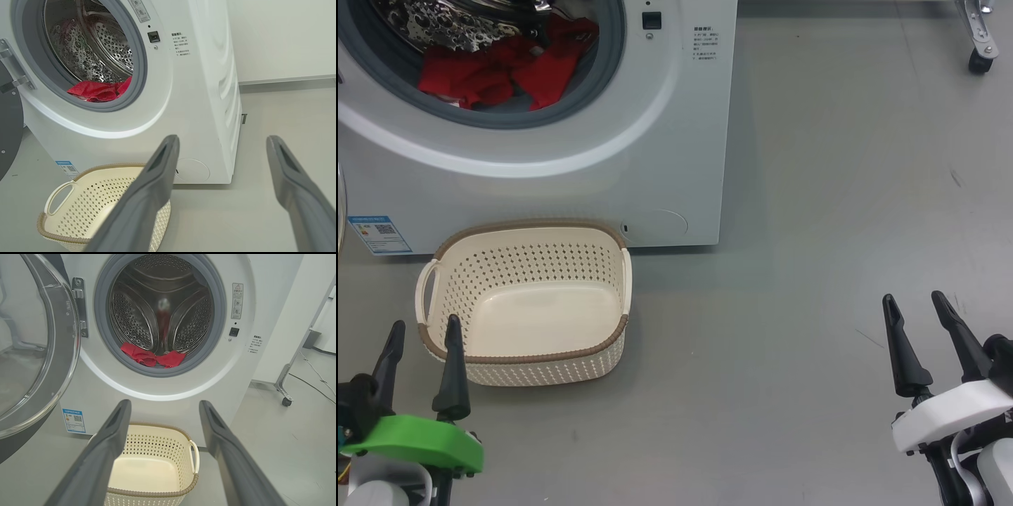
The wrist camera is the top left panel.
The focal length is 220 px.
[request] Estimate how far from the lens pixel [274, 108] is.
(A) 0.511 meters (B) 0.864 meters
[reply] B
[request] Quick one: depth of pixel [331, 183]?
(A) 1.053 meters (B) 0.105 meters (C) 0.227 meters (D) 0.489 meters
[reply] D
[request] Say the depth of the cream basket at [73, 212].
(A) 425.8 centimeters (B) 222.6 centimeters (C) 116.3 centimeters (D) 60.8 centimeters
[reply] D
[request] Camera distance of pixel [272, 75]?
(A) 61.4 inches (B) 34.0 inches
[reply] B
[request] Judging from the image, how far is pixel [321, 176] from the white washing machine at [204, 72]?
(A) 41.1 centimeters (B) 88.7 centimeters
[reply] A
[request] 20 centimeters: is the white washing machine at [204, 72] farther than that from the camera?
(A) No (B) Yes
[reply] B
